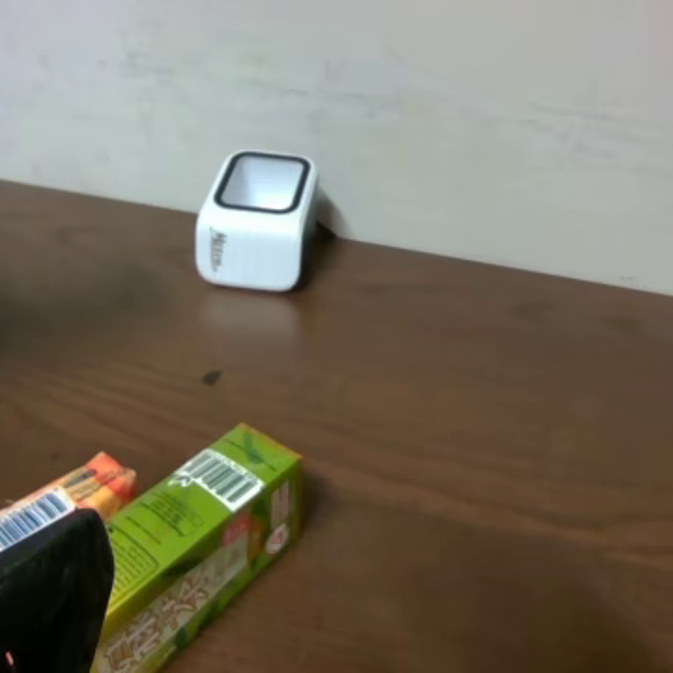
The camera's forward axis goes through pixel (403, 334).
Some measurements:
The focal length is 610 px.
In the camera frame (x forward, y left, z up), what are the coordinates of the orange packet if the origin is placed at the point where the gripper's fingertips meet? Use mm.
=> (147, 123, -26)
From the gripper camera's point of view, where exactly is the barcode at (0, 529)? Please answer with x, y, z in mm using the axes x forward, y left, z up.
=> (218, 146, -71)
